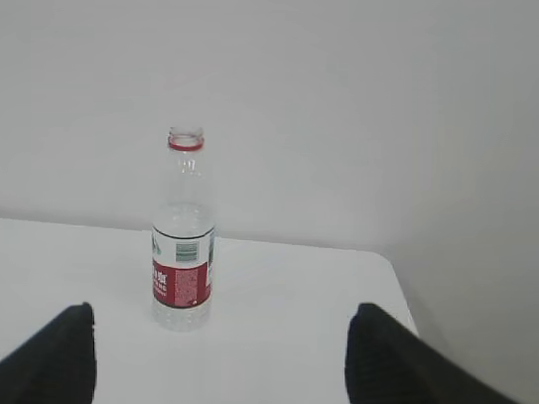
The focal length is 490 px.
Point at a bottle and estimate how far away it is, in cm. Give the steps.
Location: (183, 230)
Opposite edges: (153, 228), (213, 230)
Apparent span = √((213 − 153)² + (230 − 228)²) = 60 px
Real span ≈ 5.6 cm
Distance = focal length × real span ÷ apparent span = 490 × 5.6 ÷ 60 = 45.7 cm
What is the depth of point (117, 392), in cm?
45.3
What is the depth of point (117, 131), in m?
0.622
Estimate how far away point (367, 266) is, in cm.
64.4
